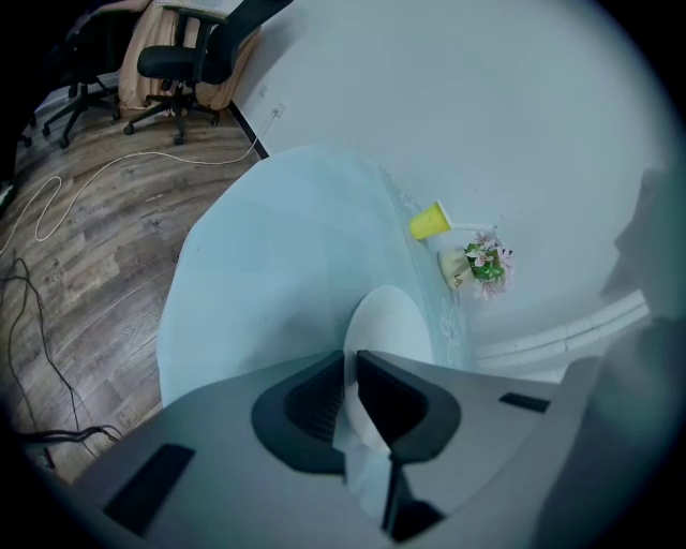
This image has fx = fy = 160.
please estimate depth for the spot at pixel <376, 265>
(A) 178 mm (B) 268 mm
(A)

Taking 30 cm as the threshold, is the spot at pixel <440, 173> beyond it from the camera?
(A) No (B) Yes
(B)

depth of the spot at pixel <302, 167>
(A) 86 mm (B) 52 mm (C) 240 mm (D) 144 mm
(D)

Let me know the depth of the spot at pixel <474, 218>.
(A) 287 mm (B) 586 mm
(B)

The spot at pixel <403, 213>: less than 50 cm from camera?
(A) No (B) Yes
(B)

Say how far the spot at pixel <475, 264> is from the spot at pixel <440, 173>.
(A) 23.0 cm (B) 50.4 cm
(B)

